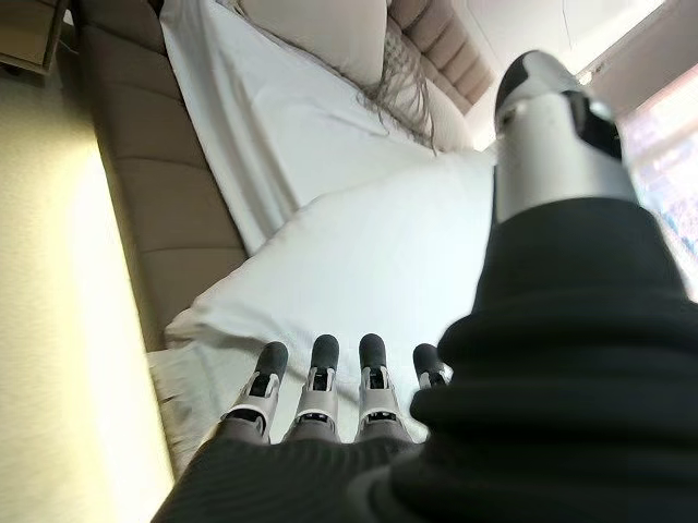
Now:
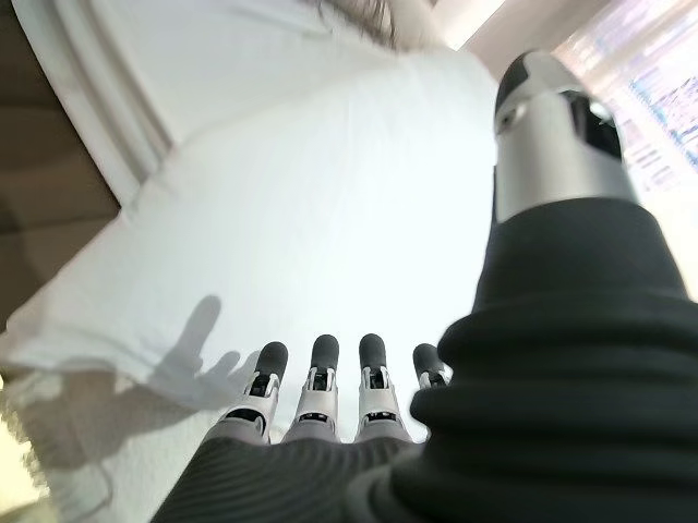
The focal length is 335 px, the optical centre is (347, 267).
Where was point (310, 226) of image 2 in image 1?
[383, 272]
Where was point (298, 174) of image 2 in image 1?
[375, 237]
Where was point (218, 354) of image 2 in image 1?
hidden
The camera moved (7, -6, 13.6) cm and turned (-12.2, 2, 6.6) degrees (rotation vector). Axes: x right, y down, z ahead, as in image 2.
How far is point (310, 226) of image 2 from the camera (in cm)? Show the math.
Same point in image 1: (383, 272)
Lens distortion: small
Without the rotation = (383, 272) rotated by (12.2, -2, -6.6) degrees = (368, 196)
Shift in x = 368 - 310 = 58 px
Pixels from centre = 368 - 347 = 21 px
Depth = (focal length * move right - pixels from centre * move ahead) / shift = (335 * 7 - 21 * 13.6) / 58 = (2345 - 285.6) / 58 = 2059.4 / 58 = 35.5 cm
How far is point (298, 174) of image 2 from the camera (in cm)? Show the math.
Same point in image 1: (375, 237)
Lens distortion: small
Without the rotation = (375, 237) rotated by (12.2, -2, -6.6) degrees = (356, 160)
Shift in x = 356 - 298 = 58 px
Pixels from centre = 356 - 347 = 9 px
Depth = (focal length * move right - pixels from centre * move ahead) / shift = (335 * 7 - 9 * 13.6) / 58 = (2345 - 122.4) / 58 = 2222.6 / 58 = 38.3 cm
